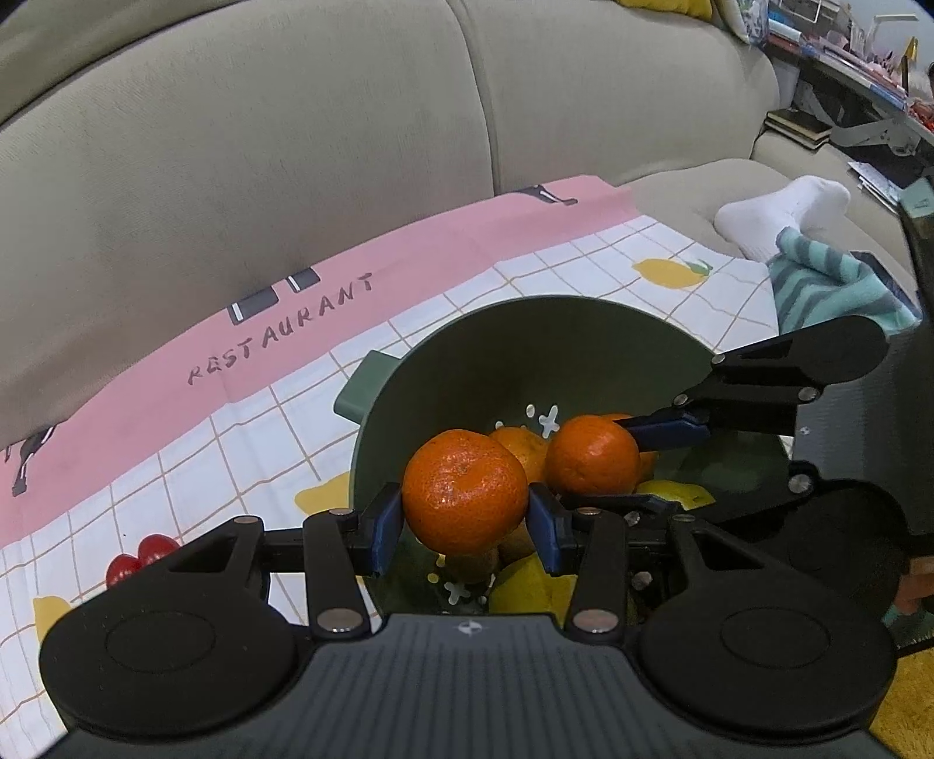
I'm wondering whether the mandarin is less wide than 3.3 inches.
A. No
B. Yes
B
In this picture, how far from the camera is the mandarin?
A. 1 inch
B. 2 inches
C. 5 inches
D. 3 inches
C
